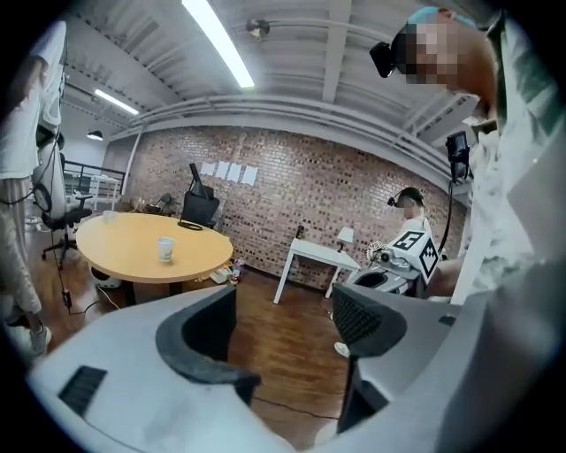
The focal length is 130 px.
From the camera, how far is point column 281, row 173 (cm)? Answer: 192.1
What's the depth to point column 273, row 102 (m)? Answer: 1.477
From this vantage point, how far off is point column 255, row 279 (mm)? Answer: 1858
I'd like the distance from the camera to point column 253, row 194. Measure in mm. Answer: 1991
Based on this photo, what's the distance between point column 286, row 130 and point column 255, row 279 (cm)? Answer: 233.0
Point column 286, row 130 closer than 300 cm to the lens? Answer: Yes.
